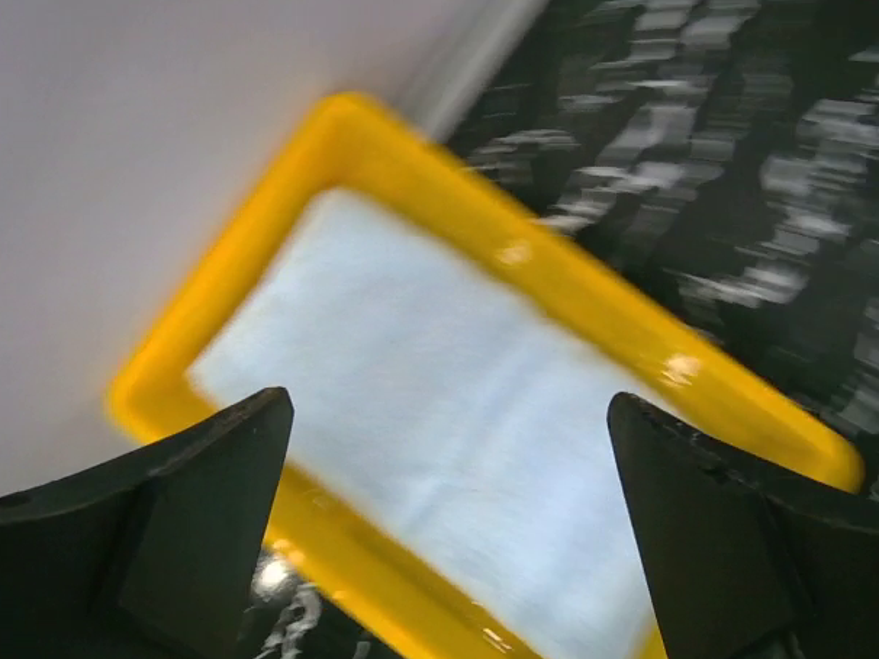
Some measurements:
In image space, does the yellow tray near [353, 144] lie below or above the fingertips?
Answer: above
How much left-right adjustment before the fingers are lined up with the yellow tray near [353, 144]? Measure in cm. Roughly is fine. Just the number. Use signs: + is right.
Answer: -7
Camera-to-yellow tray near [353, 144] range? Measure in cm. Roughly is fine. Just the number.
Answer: 36
